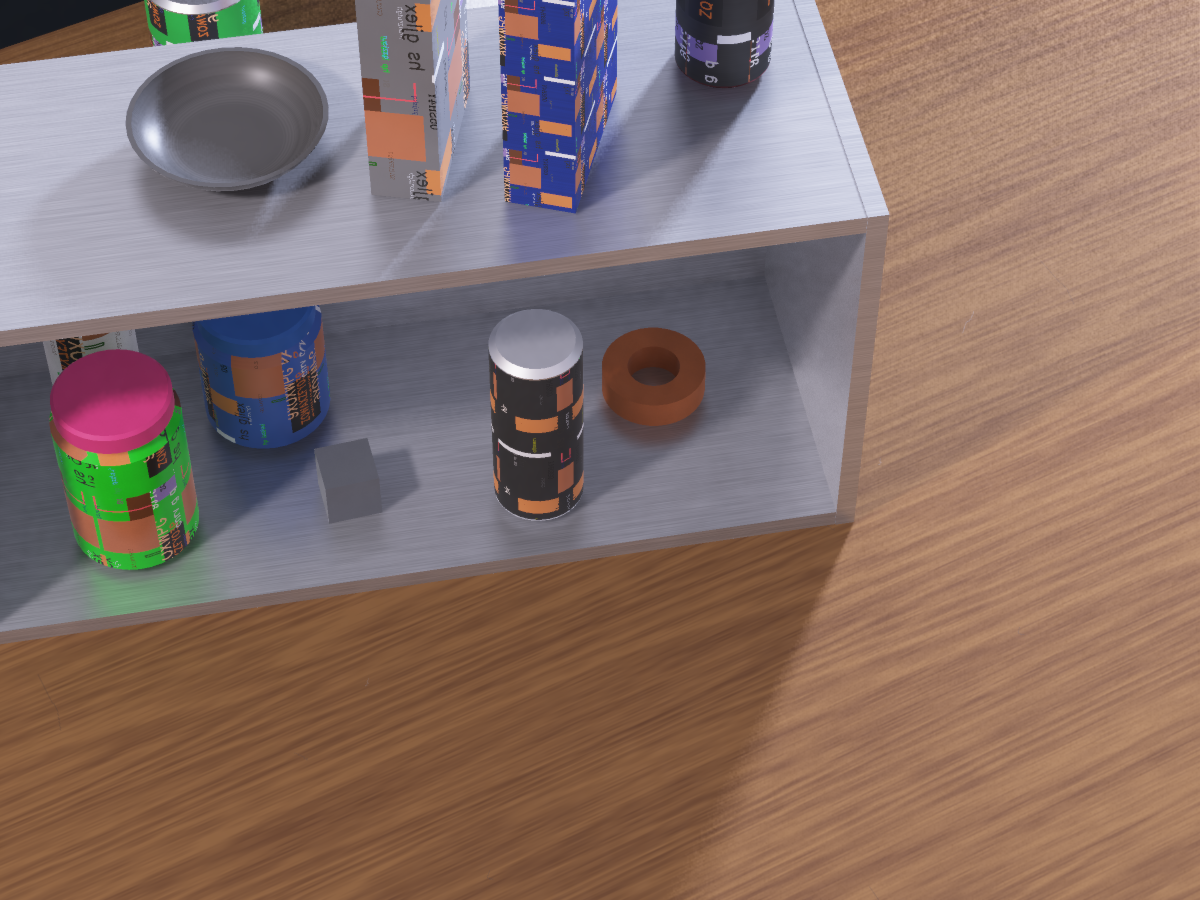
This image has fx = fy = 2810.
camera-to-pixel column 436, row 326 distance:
1.75 m
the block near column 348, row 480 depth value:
1.63 m
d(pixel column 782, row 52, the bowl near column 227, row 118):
0.31 m
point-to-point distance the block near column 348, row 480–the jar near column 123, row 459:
0.14 m
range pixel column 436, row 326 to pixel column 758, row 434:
0.22 m
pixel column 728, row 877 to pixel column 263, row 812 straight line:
0.26 m
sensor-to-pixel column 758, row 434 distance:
1.70 m
